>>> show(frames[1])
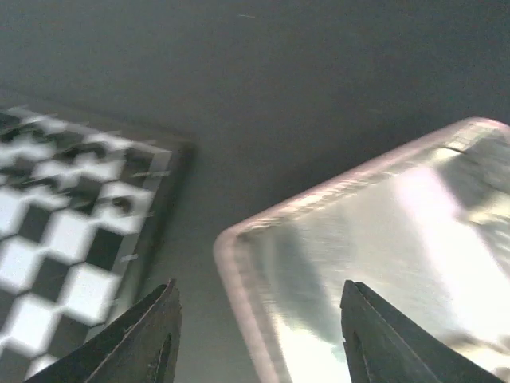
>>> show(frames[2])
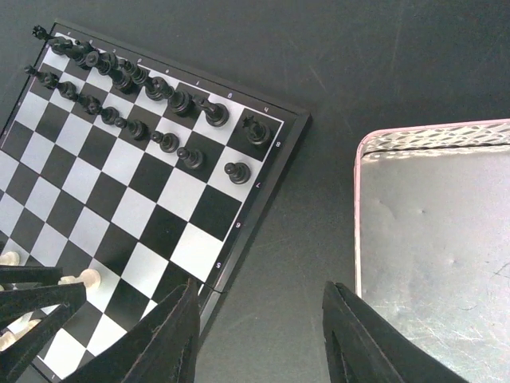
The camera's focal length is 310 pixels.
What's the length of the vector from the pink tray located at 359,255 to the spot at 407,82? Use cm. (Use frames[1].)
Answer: Around 13.5 cm.
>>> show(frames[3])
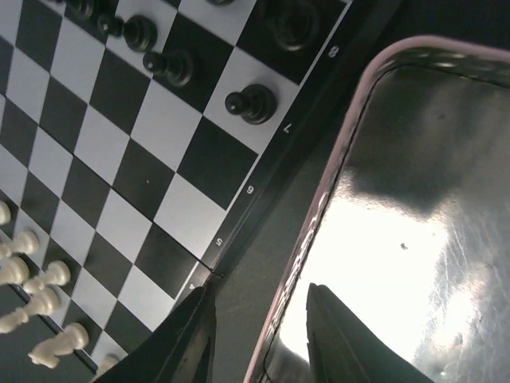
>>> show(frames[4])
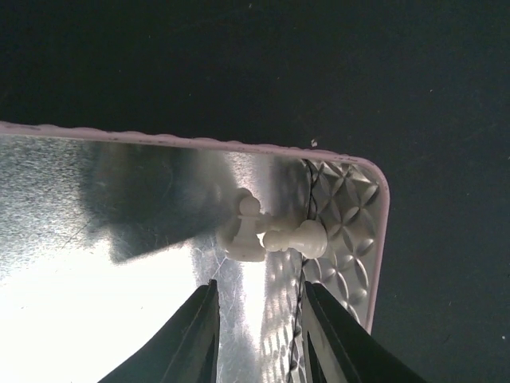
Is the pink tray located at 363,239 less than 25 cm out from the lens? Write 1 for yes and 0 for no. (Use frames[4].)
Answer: 1
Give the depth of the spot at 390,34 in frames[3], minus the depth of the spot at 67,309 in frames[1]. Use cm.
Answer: -10.0 cm.
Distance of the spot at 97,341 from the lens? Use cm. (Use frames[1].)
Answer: Around 6.0 cm.
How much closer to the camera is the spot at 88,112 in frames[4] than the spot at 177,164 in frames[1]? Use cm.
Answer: 12.3 cm.
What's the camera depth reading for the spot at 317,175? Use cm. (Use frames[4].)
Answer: Around 13.0 cm.
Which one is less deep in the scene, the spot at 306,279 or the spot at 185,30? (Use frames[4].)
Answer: The spot at 185,30.
